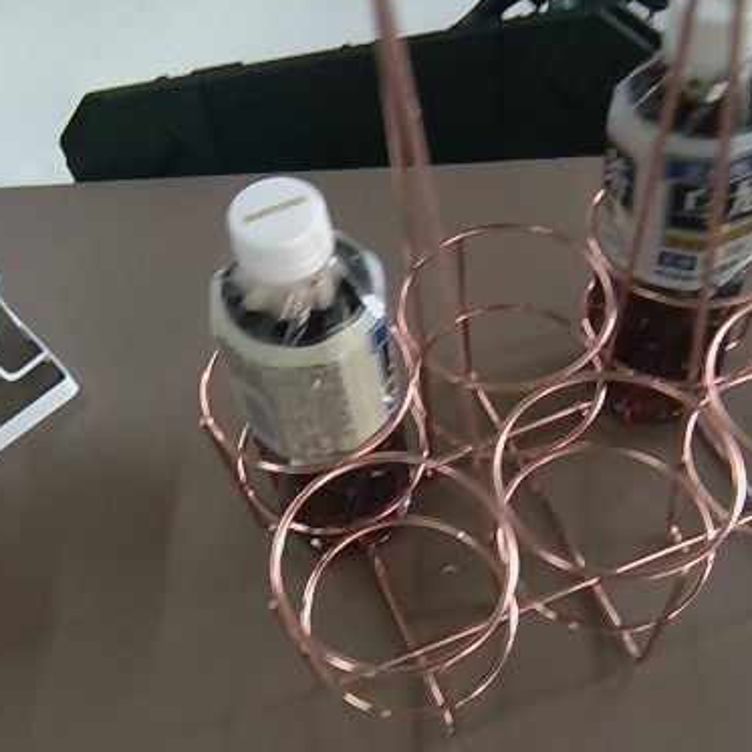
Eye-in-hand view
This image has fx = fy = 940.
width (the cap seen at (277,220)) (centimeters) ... 4
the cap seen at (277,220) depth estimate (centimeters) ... 33
